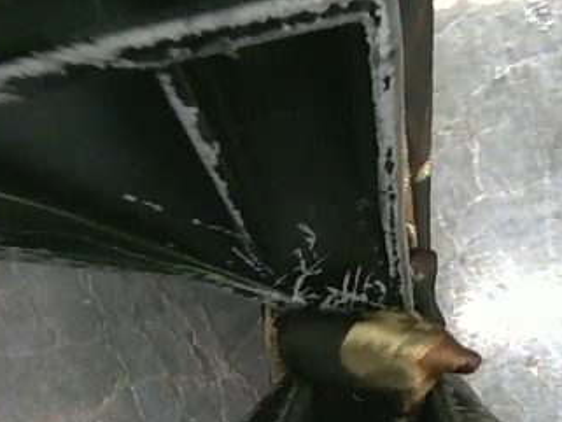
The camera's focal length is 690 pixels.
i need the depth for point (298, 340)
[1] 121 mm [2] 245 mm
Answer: [1]
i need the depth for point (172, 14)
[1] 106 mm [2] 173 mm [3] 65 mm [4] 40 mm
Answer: [3]
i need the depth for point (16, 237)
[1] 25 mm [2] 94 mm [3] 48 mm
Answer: [2]
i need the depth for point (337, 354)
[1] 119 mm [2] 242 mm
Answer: [1]
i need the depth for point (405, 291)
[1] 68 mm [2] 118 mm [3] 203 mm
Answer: [2]
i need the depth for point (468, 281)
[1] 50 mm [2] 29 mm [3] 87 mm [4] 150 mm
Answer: [4]
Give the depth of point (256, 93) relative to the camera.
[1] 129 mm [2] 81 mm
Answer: [2]
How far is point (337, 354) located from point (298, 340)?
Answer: 7 mm.
